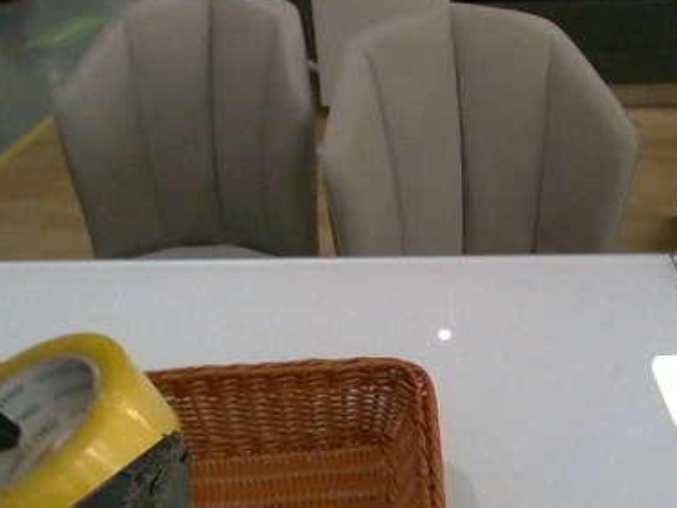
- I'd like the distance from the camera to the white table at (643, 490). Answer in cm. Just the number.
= 50.1
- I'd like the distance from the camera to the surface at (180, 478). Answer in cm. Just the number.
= 9.7
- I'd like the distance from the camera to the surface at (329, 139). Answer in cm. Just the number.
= 98.6
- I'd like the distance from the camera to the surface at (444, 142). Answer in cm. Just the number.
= 105.3
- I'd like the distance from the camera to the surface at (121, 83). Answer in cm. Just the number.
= 125.0
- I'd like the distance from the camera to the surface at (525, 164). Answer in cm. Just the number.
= 105.2
